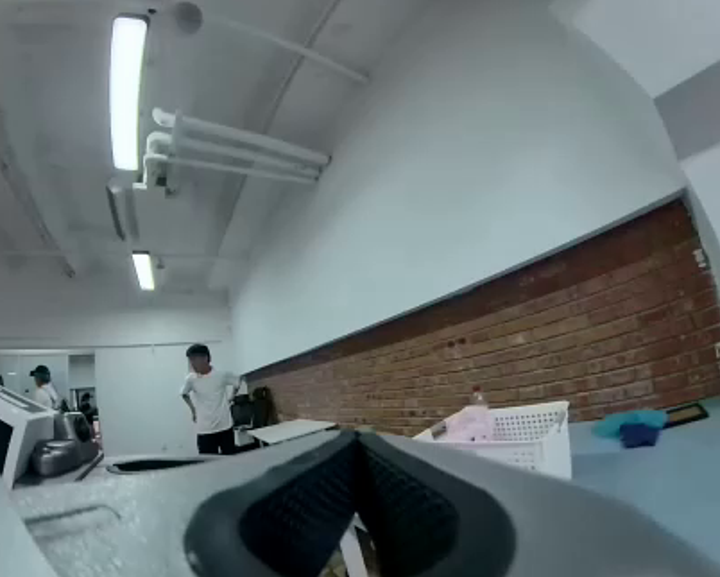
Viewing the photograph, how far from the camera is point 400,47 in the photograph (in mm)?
1439

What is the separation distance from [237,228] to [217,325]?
2213 mm

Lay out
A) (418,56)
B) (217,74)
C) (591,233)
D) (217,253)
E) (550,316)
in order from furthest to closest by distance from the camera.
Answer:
(217,253), (217,74), (418,56), (550,316), (591,233)

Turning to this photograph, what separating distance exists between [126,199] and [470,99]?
2663mm

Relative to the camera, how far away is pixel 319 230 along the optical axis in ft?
7.105

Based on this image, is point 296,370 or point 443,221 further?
point 296,370

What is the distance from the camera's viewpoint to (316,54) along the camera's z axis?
1.430 metres

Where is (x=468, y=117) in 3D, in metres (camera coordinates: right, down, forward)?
(0.511, -0.804, 1.114)

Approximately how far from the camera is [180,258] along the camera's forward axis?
3390 millimetres

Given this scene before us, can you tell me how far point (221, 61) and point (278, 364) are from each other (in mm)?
3121

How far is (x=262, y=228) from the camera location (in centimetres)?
329.7

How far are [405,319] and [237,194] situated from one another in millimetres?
2242

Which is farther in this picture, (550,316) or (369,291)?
(369,291)

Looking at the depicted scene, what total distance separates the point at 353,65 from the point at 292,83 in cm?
45.5

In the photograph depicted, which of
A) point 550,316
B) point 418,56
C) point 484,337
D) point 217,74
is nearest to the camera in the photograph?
point 550,316

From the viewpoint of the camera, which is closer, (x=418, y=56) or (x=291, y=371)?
(x=418, y=56)

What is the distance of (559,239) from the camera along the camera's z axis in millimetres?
842

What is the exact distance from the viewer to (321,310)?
83.54 inches

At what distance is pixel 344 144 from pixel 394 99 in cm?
54.0

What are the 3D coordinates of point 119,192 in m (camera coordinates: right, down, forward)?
(-2.029, -0.832, 1.764)

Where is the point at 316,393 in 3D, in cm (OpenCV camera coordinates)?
(-41.5, 99.8, 244.6)

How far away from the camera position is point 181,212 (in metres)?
2.536

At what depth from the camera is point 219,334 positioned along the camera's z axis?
446.4 cm
